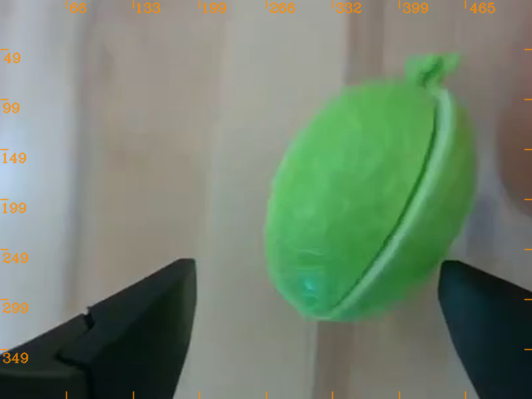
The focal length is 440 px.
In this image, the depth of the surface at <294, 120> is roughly 15 cm.
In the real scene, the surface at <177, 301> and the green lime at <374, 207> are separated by 5 cm, point to point.
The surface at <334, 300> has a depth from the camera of 10 cm.
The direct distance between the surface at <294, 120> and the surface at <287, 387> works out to 9 cm.
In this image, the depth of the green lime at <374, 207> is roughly 10 cm.
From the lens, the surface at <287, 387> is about 15 cm away.
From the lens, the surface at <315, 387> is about 14 cm away.
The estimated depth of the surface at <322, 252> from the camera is 10 cm.
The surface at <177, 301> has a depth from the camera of 9 cm.
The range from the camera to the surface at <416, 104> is 10 cm.
